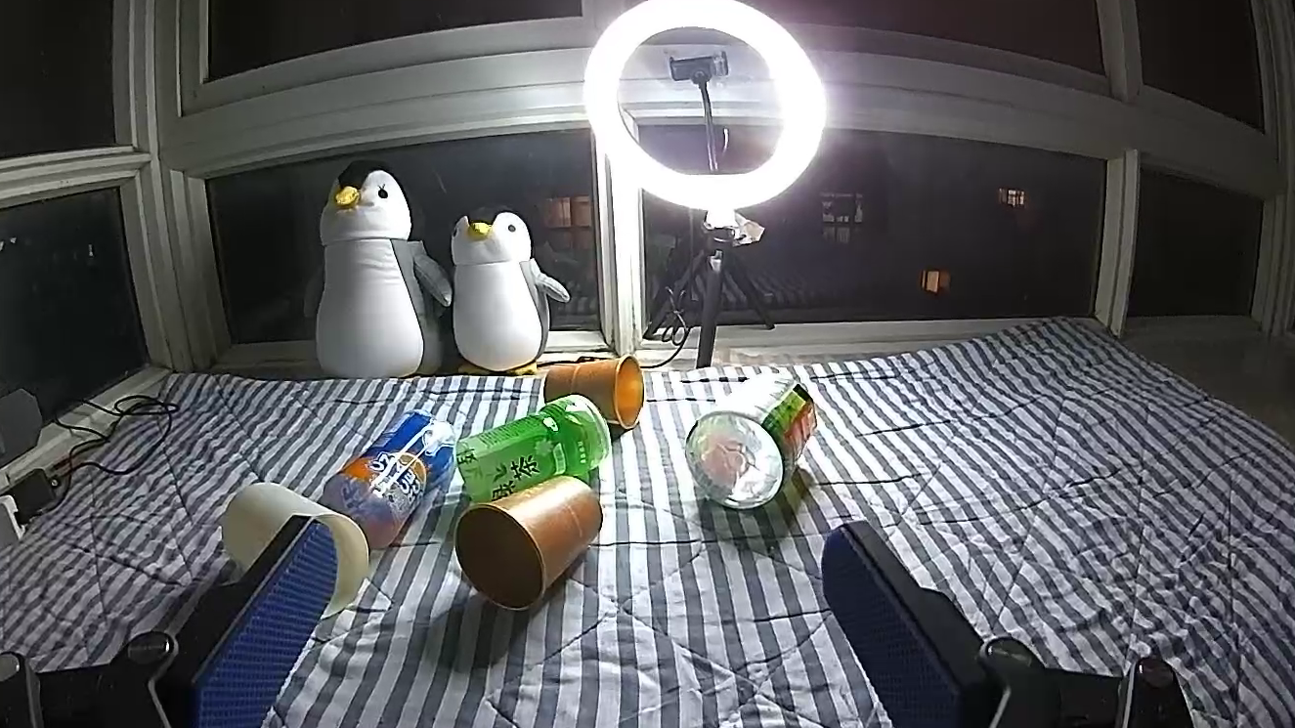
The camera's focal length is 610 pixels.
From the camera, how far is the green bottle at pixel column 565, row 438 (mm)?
483

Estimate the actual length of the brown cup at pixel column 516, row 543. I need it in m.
0.099

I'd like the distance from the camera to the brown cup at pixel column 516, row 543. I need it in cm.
36.6

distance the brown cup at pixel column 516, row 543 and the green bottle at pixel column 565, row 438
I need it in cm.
13.1

